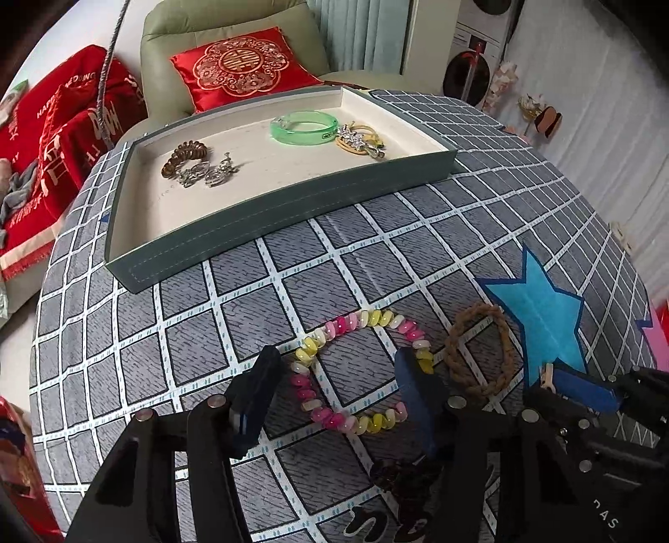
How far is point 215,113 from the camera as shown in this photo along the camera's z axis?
9.23 inches

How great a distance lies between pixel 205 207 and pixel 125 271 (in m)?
0.083

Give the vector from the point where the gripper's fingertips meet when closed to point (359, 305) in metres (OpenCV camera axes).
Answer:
(0.013, -0.024, 0.014)

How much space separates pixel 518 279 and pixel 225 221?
0.688 ft

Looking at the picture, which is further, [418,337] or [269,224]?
[269,224]

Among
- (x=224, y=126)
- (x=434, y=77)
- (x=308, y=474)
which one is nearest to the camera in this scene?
(x=308, y=474)

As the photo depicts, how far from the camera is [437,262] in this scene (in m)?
0.165

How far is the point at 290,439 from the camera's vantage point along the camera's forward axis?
104mm

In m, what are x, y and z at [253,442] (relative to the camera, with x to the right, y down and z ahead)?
(-0.028, 0.053, 0.072)

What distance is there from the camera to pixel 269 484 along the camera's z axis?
91 millimetres

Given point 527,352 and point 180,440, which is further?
point 527,352

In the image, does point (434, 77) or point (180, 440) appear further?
point (434, 77)

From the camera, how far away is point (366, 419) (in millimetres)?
111

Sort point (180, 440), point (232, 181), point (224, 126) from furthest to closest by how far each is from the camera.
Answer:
point (224, 126), point (232, 181), point (180, 440)

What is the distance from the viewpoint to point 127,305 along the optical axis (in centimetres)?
13.2

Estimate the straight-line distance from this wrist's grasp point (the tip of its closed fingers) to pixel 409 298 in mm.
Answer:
54

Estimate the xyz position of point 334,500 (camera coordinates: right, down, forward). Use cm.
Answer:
(-0.1, 10.0, 8.9)

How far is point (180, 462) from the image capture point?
0.090 meters

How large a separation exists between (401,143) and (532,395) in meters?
0.270

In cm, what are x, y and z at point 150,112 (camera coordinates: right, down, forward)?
(-70.2, -65.2, 60.9)

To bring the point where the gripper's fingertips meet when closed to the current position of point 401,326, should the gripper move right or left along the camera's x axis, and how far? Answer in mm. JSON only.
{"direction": "right", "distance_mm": 35}

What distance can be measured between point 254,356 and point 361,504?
0.093m

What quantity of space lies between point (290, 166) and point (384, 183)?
85mm

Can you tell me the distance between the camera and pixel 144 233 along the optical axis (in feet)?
0.528

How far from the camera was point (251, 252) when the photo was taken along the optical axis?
0.160m

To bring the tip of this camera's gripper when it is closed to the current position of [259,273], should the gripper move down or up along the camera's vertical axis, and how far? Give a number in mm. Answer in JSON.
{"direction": "up", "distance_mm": 42}

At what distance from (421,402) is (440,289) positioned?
0.091 m
